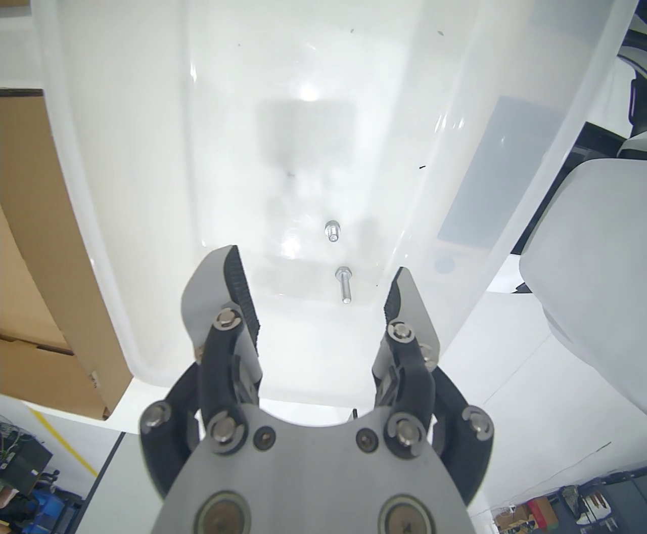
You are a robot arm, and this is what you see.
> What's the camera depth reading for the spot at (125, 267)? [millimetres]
About 226 millimetres.
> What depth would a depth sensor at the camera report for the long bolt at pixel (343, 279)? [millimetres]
Roughly 220 millimetres.
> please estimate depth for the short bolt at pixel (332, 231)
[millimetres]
200 millimetres.
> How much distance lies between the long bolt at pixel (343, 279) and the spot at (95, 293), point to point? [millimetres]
Close to 238 millimetres.
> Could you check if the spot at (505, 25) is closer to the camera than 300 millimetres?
yes
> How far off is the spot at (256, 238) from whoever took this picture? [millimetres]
212 millimetres from the camera.
